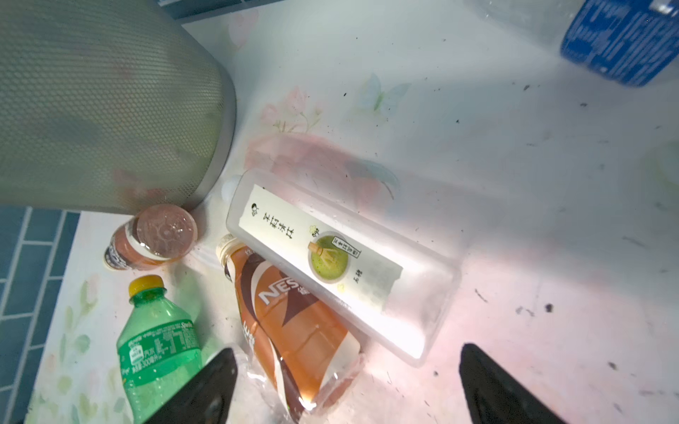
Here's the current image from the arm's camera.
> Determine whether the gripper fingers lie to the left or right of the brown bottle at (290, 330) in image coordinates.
Right.
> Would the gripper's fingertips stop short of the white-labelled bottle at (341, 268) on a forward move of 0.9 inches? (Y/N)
Y.
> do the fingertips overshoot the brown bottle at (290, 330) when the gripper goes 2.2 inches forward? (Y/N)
Y.
